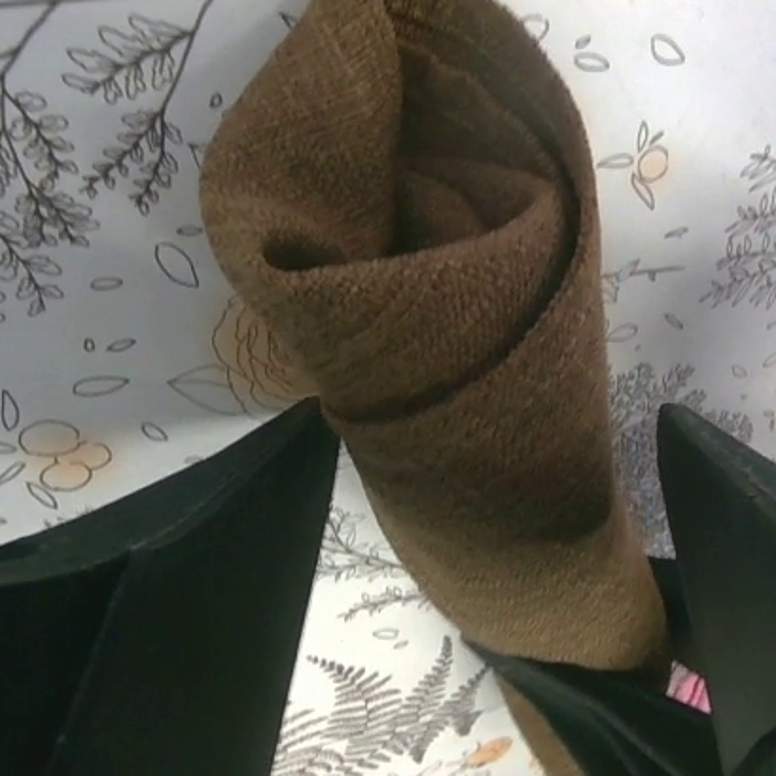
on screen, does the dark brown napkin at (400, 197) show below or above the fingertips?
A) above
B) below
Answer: A
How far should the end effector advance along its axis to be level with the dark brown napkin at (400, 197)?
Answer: 1.3cm
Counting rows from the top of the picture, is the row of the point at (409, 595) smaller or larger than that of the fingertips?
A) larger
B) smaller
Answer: A
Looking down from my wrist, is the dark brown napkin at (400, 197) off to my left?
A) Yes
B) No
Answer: A
